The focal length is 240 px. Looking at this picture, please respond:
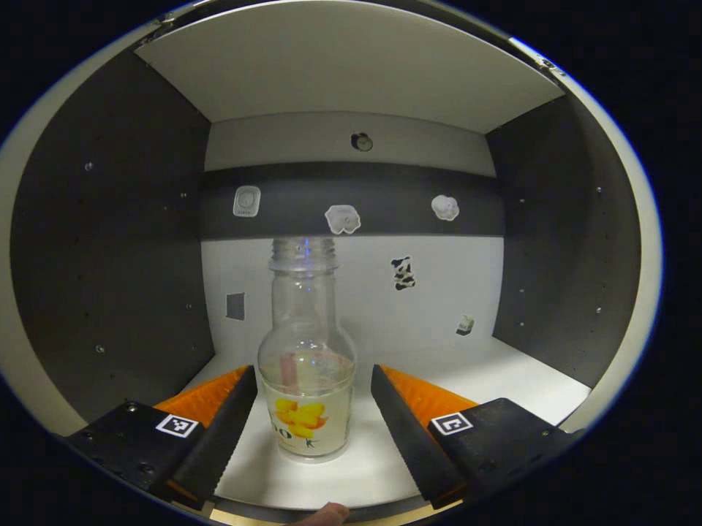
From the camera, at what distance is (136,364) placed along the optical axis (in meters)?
0.120

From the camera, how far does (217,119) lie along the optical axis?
0.262m

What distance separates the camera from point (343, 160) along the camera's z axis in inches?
11.82

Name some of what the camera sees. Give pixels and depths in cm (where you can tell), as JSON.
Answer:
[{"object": "cabinet", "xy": [110, 242]}, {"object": "white bottom shelf", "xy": [474, 373], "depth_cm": 25.7}, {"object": "bottle", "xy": [306, 365], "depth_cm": 11.1}]

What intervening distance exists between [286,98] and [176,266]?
0.984 ft

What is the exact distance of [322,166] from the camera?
11.65 inches

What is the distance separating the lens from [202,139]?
0.250 metres

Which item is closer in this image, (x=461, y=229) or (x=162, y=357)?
(x=162, y=357)

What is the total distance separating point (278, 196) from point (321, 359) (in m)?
0.251

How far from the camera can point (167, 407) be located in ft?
0.216

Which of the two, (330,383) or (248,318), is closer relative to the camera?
(330,383)

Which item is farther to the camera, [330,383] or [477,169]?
[477,169]

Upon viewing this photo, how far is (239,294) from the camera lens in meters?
0.290

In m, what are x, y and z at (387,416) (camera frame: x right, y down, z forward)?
(0.026, 0.102, 0.109)

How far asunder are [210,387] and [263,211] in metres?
0.251

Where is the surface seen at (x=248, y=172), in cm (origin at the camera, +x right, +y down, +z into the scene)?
(-13.9, -14.7, 28.2)

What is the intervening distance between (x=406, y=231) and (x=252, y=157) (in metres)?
0.248

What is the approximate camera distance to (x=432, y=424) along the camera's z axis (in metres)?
0.072
